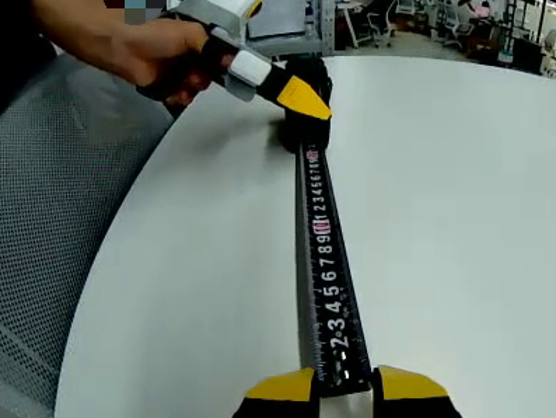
Camera-to-point at (133, 61) range?
Answer: I'd estimate 23.6 centimetres.
Estimate how far from the lens the point at (509, 295) is.
Answer: The point at (509, 295) sits about 14.1 centimetres away.
What's the distance to the point at (469, 209) from the camera position?
Answer: I'd estimate 20.3 centimetres.
Report the depth value at the point at (214, 356).
Answer: It's roughly 15.3 centimetres from the lens.
For this image, determine the depth of the point at (307, 97).
Answer: Maybe 25.8 centimetres.
